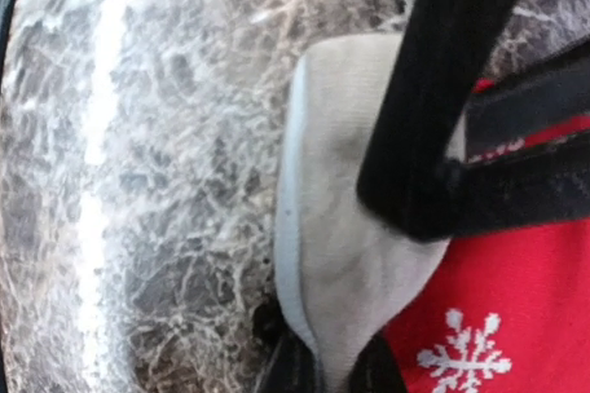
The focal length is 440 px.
What side-to-side motion aligns the claw with the red fabric at (564, 309)?
About 61 millimeters to the right.
What's the forward offset of the red fabric at (564, 309) from the fingertips along the tool axis?
19 millimeters forward.
